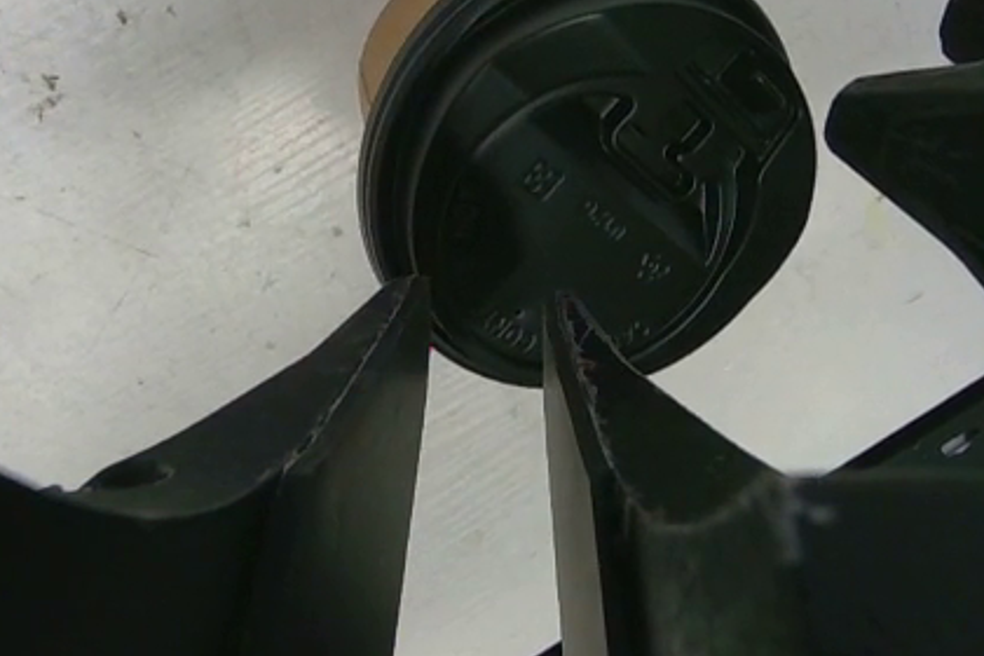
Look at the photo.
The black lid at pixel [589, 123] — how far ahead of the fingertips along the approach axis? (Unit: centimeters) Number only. 2.9
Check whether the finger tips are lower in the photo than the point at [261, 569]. no
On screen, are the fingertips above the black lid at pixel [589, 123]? no
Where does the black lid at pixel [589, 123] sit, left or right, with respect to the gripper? right
